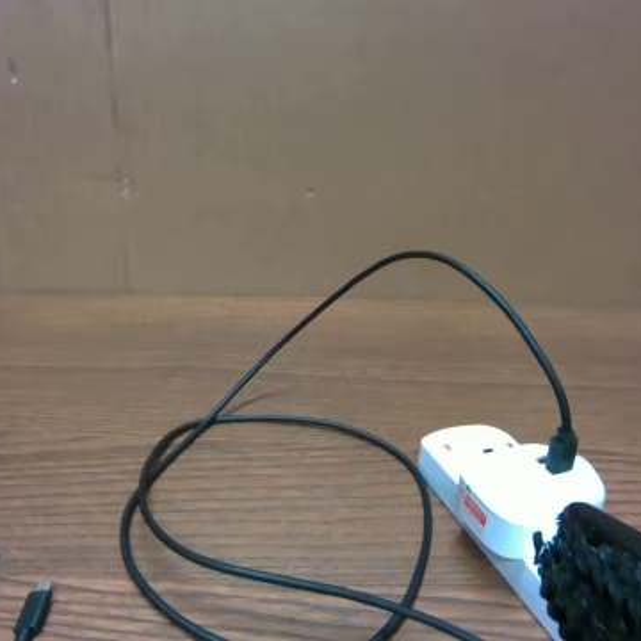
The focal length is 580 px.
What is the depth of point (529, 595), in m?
0.28
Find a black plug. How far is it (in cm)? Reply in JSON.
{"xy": [563, 442], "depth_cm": 28.6}
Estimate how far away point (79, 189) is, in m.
0.60
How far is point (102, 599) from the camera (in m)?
0.29
